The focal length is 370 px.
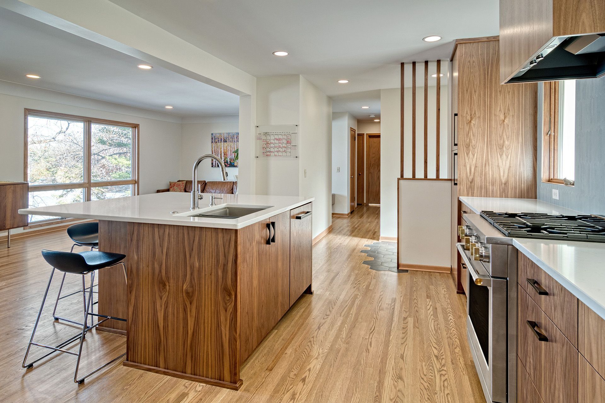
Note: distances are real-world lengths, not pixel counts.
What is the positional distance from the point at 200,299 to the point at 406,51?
10.7ft

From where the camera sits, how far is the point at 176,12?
283cm

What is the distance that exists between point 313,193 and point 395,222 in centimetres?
141

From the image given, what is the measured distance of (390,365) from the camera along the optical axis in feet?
6.89

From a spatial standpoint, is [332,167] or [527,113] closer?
[527,113]

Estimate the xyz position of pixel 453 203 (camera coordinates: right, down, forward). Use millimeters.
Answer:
(1458, 17, 3568)

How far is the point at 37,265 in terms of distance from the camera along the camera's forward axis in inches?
165

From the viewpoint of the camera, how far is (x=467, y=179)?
10.2 feet

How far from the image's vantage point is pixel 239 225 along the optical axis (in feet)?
5.97

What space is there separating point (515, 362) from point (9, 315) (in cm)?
331

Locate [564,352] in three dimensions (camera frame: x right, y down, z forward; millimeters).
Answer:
(722, 416, 1019)

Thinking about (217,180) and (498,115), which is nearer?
(498,115)

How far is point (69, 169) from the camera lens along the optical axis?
22.2 ft

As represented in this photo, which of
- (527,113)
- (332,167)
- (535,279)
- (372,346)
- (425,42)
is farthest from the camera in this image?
(332,167)

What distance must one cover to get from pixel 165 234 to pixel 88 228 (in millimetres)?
1238

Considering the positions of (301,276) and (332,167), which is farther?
(332,167)

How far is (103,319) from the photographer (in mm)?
2562

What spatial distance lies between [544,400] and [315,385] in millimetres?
1073

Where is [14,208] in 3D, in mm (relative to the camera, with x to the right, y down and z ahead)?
(-4042, 104, 5188)

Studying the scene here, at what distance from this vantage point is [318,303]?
3074mm

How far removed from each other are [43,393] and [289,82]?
4.01 m

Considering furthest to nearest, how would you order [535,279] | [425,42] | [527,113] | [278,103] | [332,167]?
[332,167] > [278,103] > [425,42] > [527,113] > [535,279]

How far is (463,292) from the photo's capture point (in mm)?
3271
